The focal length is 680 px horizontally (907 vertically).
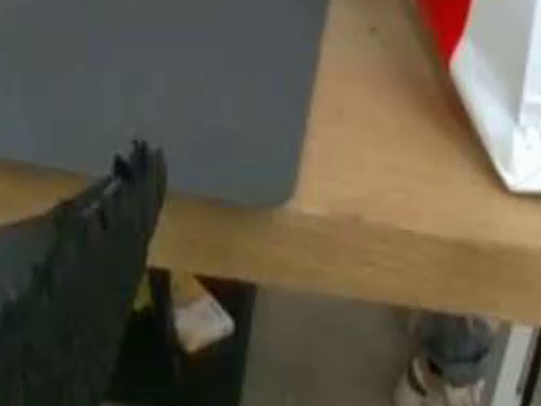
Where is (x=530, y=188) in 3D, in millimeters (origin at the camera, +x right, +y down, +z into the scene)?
(82, -3, 208)

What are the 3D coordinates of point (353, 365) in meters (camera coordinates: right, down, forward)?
(0.161, 0.235, 1.316)

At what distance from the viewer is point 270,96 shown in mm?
245

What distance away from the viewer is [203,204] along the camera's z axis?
0.19m

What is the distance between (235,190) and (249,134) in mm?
30

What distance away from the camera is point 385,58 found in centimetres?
28.8

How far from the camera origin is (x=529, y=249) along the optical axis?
0.19 m

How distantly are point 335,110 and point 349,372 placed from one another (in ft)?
3.61

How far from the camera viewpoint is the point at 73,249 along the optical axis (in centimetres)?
10.1

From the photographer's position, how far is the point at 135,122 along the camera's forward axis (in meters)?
0.22

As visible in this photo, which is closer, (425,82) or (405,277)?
(405,277)

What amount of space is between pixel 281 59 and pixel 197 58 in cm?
3.2

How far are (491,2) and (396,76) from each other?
0.07m

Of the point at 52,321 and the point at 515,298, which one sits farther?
the point at 515,298

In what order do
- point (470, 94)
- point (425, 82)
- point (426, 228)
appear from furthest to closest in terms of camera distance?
point (425, 82), point (470, 94), point (426, 228)

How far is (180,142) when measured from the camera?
213 mm

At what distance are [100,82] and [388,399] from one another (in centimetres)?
110.7

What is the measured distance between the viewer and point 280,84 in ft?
0.83

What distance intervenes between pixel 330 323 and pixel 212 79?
1.18 m

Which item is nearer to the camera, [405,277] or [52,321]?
[52,321]

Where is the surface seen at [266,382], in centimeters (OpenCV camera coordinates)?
(-0.3, 24.3, 125.9)

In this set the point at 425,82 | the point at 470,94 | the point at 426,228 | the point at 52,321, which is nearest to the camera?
the point at 52,321

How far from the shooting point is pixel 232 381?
3.882 feet
